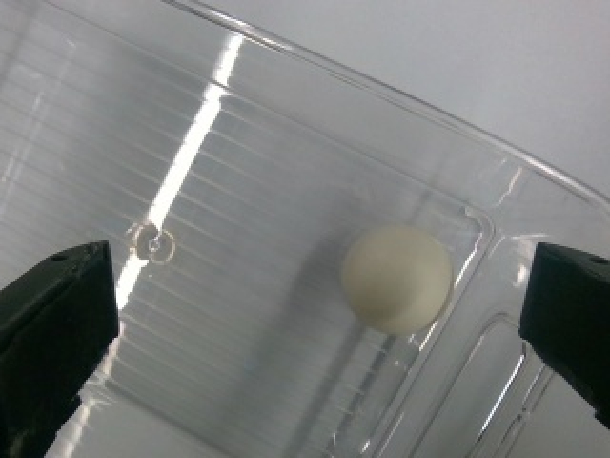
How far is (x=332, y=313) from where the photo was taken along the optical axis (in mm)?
180

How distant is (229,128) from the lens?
0.18 m

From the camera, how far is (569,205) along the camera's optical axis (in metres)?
0.17

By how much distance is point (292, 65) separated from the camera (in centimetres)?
17.5

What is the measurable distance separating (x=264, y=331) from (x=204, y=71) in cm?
11.7

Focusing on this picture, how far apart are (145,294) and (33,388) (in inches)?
5.11

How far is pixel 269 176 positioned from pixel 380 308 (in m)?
0.07

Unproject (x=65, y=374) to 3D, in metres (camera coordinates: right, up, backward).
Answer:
(-0.040, -0.024, -0.066)

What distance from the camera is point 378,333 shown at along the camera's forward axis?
18.0cm

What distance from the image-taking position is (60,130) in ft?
0.60

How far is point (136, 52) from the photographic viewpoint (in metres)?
0.18

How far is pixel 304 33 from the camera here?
0.571 ft

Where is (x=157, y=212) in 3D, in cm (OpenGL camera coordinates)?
(-6.6, 0.7, -18.1)

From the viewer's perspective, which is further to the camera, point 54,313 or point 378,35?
point 378,35

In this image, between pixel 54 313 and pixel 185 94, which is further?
pixel 185 94

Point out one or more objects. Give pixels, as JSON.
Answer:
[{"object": "clear tray", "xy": [29, 163]}]

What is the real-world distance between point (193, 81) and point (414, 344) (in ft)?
0.49
